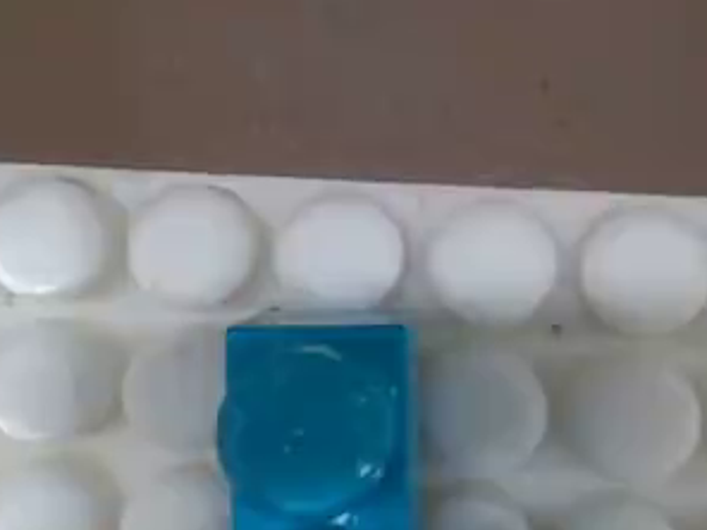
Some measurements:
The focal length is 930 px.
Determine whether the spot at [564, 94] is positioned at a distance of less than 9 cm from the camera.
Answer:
nope
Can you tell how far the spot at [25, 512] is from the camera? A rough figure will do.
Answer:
20 cm
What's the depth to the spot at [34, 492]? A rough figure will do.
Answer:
20 cm
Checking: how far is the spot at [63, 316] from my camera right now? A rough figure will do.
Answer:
20 cm
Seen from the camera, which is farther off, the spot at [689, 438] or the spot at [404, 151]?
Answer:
the spot at [404, 151]
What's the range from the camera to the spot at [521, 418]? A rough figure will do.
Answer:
19 cm
